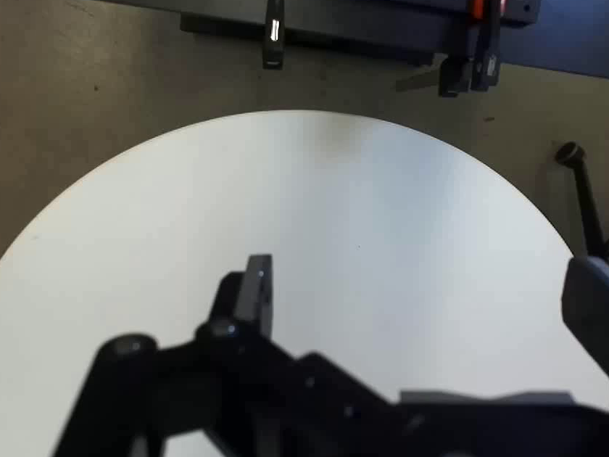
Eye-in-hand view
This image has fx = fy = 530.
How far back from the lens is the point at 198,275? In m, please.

0.697 m.

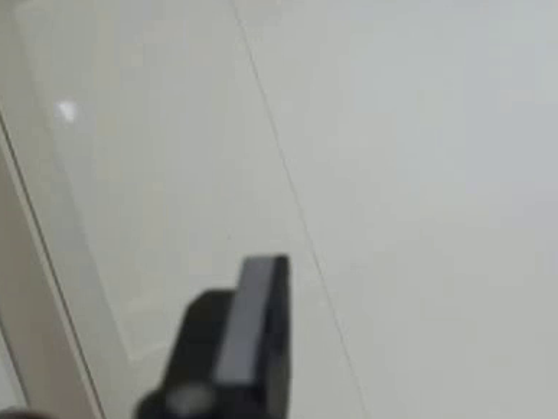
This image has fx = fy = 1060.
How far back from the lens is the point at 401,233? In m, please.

1.182 m.

